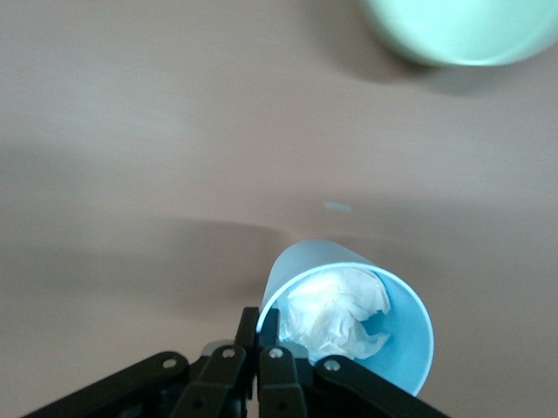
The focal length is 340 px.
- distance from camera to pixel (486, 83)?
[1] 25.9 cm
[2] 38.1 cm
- 1
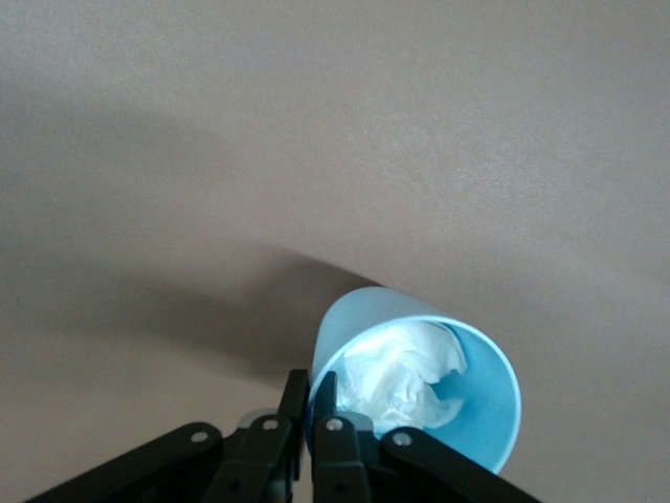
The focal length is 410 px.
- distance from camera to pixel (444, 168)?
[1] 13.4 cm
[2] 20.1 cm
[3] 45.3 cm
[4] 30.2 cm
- 2
